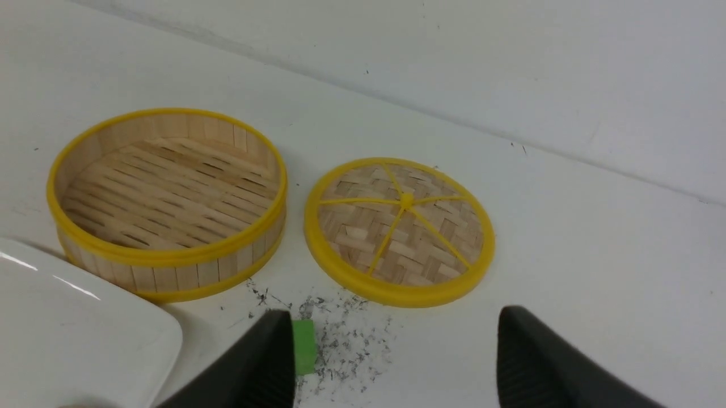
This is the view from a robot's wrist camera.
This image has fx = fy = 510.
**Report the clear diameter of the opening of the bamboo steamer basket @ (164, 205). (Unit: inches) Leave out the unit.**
8

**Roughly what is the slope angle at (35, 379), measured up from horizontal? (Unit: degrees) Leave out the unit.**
1

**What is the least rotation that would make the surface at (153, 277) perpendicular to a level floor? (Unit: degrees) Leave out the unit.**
2

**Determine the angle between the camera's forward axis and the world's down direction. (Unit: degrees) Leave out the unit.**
47

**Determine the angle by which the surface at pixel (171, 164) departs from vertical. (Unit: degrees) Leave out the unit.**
87

